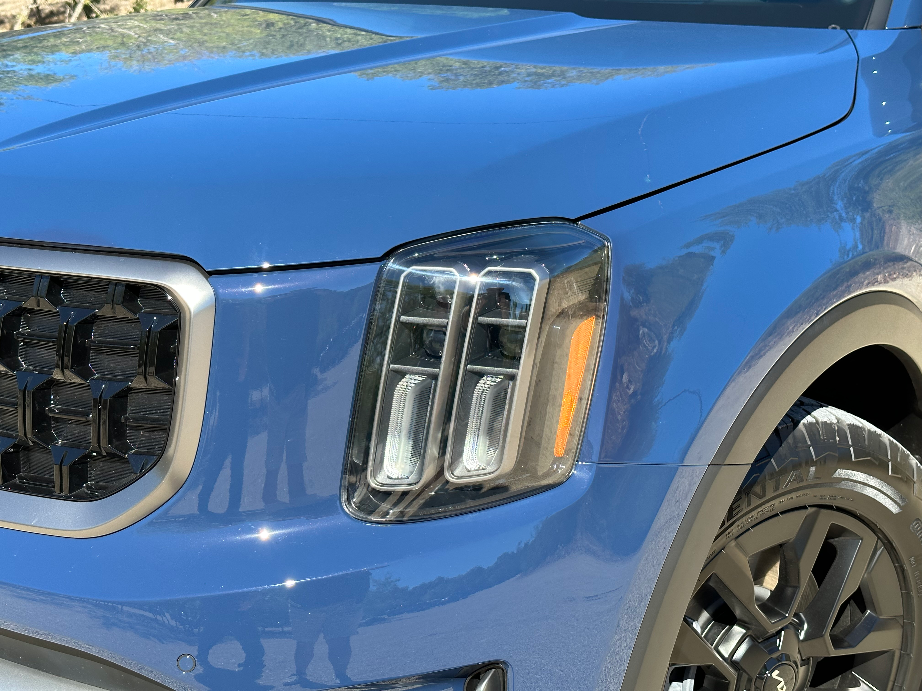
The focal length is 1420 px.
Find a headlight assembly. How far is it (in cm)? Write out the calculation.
Pixel: (476, 372)
Endpoints: (384, 519), (564, 223)
Span in pixels = √((564 − 384)² + (519 − 223)²) = 346 px
Real span ≈ 40.3 cm
Distance = focal length × real span / span in pixels = 1420 × 40.3 / 346 = 165.4 cm
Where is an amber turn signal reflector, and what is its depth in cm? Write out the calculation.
Pixel: (572, 381)
Endpoints: (558, 455), (589, 317)
Span in pixels = √((589 − 558)² + (455 − 317)²) = 141 px
Real span ≈ 16.6 cm
Distance = focal length × real span / span in pixels = 1420 × 16.6 / 141 = 167.2 cm
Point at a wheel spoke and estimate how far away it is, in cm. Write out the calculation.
Pixel: (836, 572)
Endpoints: (811, 639), (853, 519)
Span in pixels = √((853 − 811)² + (639 − 519)²) = 127 px
Real span ≈ 18.7 cm
Distance = focal length × real span / span in pixels = 1420 × 18.7 / 127 = 209.1 cm
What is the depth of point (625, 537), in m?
1.684
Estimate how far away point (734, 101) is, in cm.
183.2
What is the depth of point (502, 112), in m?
1.801
